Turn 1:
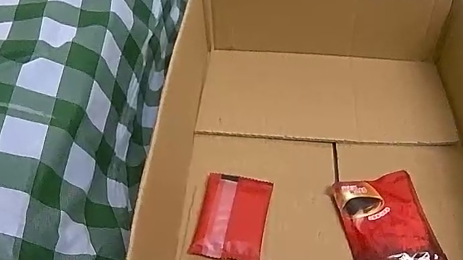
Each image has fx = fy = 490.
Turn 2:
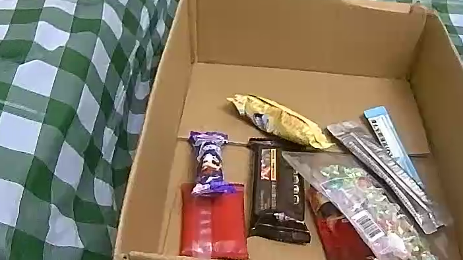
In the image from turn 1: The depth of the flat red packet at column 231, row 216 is 39.8 cm.
